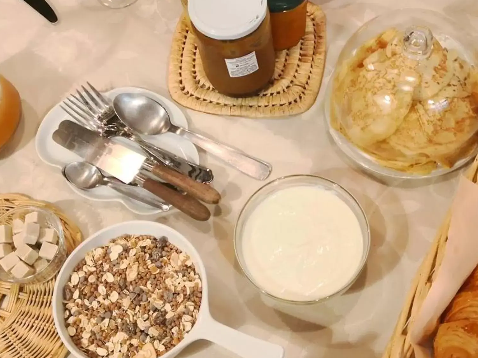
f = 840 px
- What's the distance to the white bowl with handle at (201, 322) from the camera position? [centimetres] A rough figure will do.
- I'd say 80 centimetres.
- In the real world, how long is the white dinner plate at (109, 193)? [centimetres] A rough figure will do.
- My estimate is 18 centimetres.
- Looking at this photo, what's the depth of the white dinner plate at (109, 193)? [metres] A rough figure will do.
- Around 0.92 metres.
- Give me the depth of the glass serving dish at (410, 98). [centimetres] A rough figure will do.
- It's 87 centimetres away.
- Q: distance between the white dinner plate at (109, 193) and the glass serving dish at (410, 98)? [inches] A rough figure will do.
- About 13 inches, straight-line.
